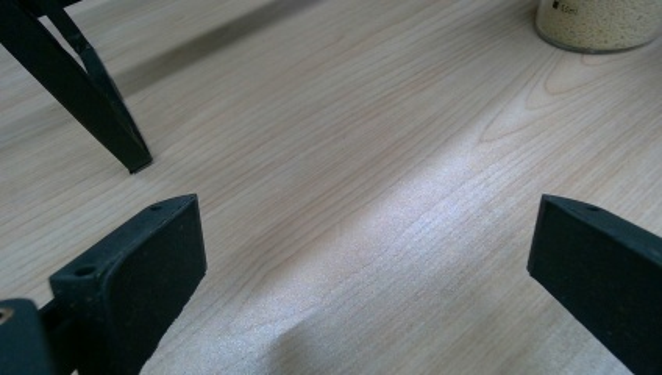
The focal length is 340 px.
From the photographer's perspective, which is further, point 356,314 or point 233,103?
point 233,103

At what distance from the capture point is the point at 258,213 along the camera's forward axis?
148mm

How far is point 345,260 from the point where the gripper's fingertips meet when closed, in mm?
23

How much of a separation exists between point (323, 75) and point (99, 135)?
0.122 metres

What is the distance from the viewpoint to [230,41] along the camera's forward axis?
0.256m

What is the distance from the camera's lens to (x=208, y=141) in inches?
7.28

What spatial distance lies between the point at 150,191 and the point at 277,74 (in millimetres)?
104

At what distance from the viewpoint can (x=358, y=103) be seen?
182 millimetres

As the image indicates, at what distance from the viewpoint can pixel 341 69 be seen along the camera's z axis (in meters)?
0.205

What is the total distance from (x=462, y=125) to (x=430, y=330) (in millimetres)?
95

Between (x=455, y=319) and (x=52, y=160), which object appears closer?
(x=455, y=319)

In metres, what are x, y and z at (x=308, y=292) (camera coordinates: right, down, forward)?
(-0.008, 0.037, 0.121)

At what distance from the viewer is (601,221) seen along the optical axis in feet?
0.216

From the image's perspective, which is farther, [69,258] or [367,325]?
[69,258]

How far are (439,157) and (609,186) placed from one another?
0.204ft

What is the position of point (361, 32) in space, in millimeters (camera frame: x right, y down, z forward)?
(20, -106, 229)

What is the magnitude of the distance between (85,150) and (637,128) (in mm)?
280

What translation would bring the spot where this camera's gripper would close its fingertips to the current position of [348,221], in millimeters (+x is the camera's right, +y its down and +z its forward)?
(-3, 6, 23)

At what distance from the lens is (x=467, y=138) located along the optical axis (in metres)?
0.153

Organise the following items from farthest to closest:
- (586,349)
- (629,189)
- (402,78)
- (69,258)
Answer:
(402,78) → (69,258) → (629,189) → (586,349)

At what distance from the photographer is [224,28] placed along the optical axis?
0.890ft

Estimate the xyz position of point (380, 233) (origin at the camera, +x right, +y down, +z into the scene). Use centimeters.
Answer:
(1.9, 1.7, 13.1)

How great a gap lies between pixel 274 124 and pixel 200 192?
5.3 centimetres

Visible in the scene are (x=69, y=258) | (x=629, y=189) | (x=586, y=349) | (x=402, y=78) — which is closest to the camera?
(x=586, y=349)

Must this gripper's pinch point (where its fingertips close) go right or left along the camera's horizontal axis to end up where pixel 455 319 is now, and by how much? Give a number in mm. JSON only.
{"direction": "right", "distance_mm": 30}

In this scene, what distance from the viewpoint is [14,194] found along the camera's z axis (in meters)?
0.186

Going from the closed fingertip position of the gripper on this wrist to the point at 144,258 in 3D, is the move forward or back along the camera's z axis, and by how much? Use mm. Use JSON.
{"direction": "back", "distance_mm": 44}
